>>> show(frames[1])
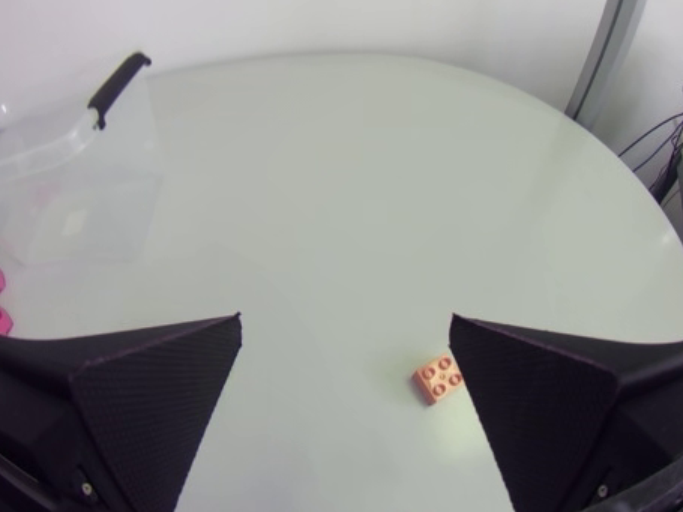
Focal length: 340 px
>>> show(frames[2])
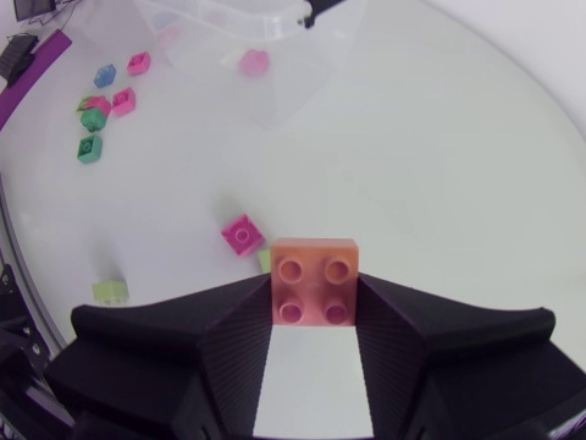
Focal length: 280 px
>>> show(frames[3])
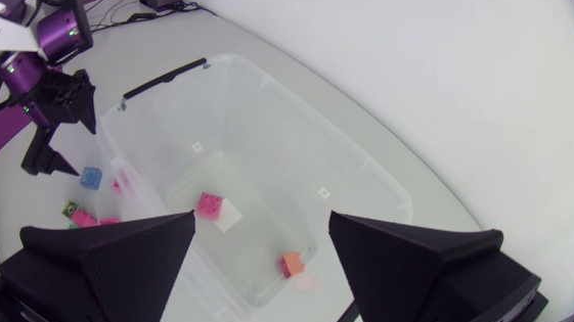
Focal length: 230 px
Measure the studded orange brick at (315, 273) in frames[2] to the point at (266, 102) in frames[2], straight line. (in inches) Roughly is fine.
9
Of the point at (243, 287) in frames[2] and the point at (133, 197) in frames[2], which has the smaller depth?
point at (243, 287) in frames[2]
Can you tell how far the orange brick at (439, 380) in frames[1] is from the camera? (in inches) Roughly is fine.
10
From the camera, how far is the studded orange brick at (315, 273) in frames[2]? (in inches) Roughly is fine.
4
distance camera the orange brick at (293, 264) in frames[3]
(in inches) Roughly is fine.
11
